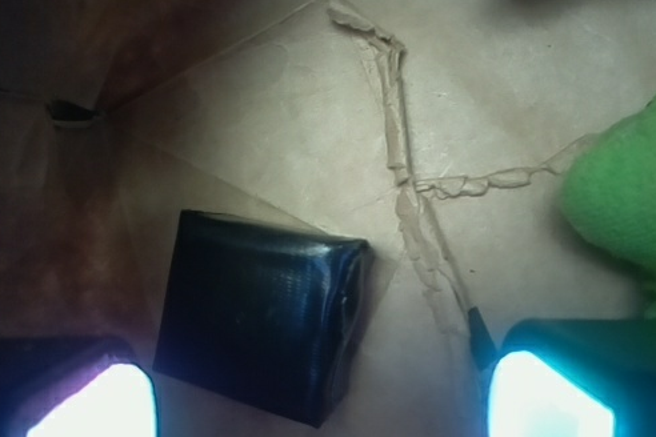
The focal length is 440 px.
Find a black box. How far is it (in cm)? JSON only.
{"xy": [263, 311], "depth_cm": 9.8}
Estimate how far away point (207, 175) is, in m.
0.130
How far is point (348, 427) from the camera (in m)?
0.112
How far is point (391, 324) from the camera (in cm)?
11.0
